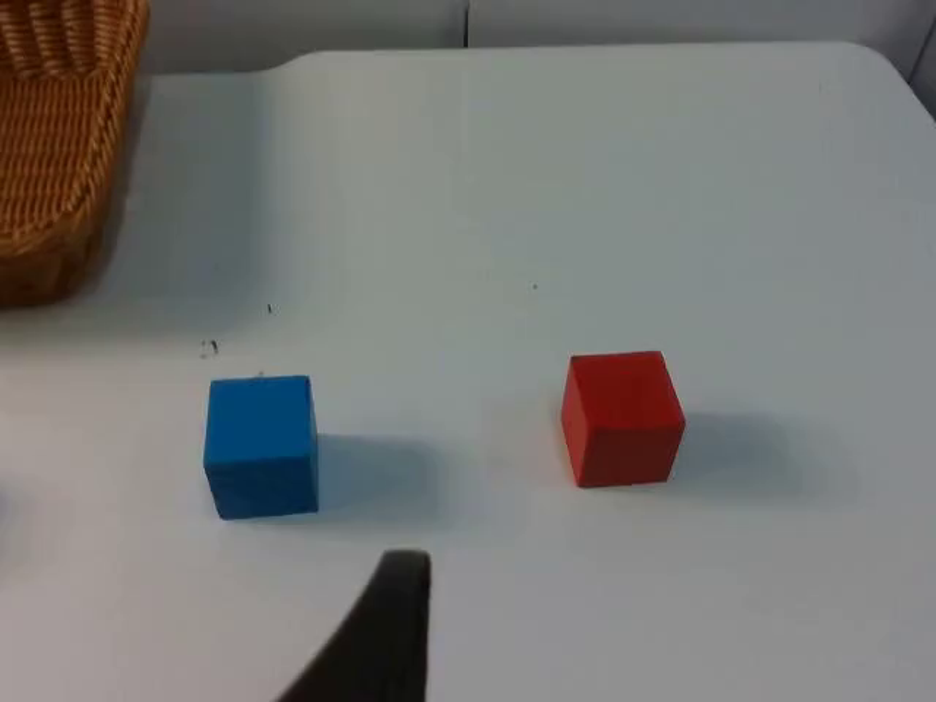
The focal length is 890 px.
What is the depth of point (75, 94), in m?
0.674
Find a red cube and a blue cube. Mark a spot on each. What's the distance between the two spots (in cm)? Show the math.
Red cube: pixel (622, 413), depth ≈ 43.2 cm
Blue cube: pixel (261, 445), depth ≈ 41.6 cm
Difference in the image plane ≈ 17.2 cm
Depth difference = 43.2 − 41.6 = 1.6 cm
Distance = √(difference in the image plane² + depth difference²) = √(17.2² + 1.6²) = 17.3 cm
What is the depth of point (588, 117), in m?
0.689
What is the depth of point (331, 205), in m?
0.612
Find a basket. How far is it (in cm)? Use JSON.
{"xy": [69, 51], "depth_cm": 68.3}
